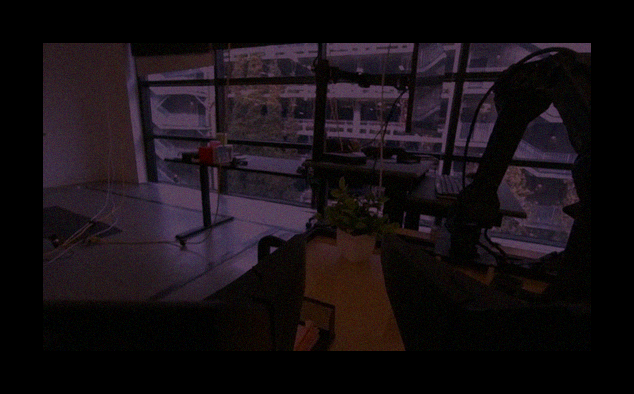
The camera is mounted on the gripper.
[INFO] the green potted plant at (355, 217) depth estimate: 0.6 meters
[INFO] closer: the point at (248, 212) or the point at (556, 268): The point at (556, 268)
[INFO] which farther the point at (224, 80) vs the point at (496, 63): The point at (224, 80)
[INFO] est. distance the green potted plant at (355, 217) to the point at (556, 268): 0.4 meters
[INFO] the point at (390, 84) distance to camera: 1.1 meters
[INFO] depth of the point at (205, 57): 3.6 meters
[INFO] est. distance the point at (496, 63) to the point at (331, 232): 3.0 meters
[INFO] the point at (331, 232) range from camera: 0.7 meters
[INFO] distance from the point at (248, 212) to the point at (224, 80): 1.8 meters
